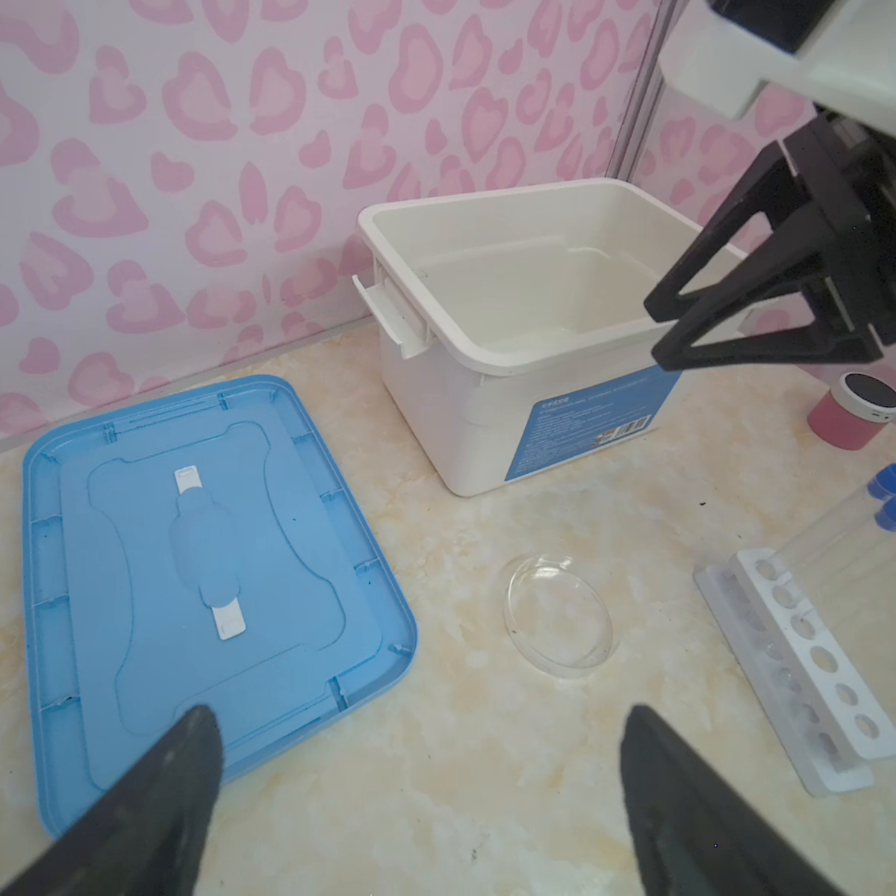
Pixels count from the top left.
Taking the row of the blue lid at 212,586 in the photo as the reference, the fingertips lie below it.
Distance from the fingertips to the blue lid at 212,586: 336mm.
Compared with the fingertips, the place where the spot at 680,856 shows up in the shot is lower.
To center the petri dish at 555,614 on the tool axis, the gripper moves 118mm to the right and 207mm down.
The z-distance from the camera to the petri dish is 405mm.
